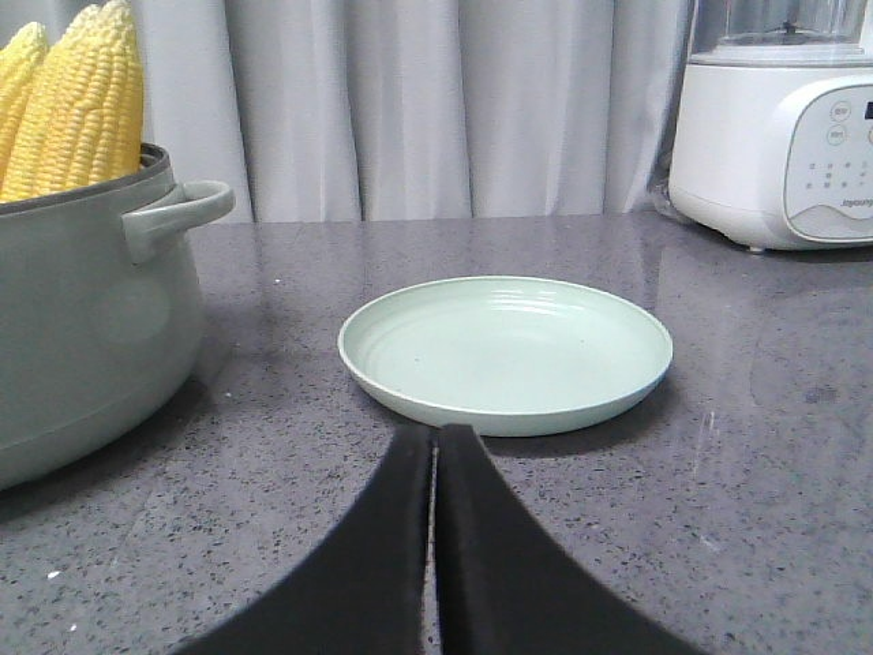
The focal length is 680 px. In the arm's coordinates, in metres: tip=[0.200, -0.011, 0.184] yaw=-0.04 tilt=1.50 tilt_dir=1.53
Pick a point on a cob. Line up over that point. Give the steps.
Cob: pixel (79, 130)
Going straight down, the gripper lands: below the image
Offset right in the image ≈ -0.182 m
Offset up in the image ≈ 0.267 m
Image right, in the arm's axes = (cos(yaw), sin(yaw)) = (cos(-0.04), sin(-0.04)) = (0.999, -0.040)
Image up, in the arm's axes = (-sin(yaw), cos(yaw)) = (0.040, 0.999)
Move = offset right * image right + offset up * image up = -0.182 * (0.999, -0.040) + 0.267 * (0.040, 0.999) = (-0.171, 0.274) m
Target = tip + move = (0.200, -0.011) + (-0.171, 0.274) = (0.029, 0.263) m
Distance to move = sqrt((-0.171)^2 + 0.274^2) = 0.323 m
Lined up before moving (within 0.02 m)? 0.323 >= 0.02, so no
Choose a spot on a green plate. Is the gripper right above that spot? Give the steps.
Green plate: pixel (501, 355)
Going straight down, the gripper lands: below the image
Offset right in the image ≈ 0.044 m
Offset up in the image ≈ 0.284 m
Image right, in the arm's axes = (cos(yaw), sin(yaw)) = (cos(-0.04), sin(-0.04)) = (0.999, -0.040)
Image up, in the arm's axes = (-sin(yaw), cos(yaw)) = (0.040, 0.999)
Move = offset right * image right + offset up * image up = 0.044 * (0.999, -0.040) + 0.284 * (0.040, 0.999) = (0.055, 0.282) m
Target = tip + move = (0.200, -0.011) + (0.055, 0.282) = (0.255, 0.271) m
Distance to move = sqrt(0.055^2 + 0.282^2) = 0.287 m
Lined up (within 0.02 m)? 0.287 >= 0.02, so no
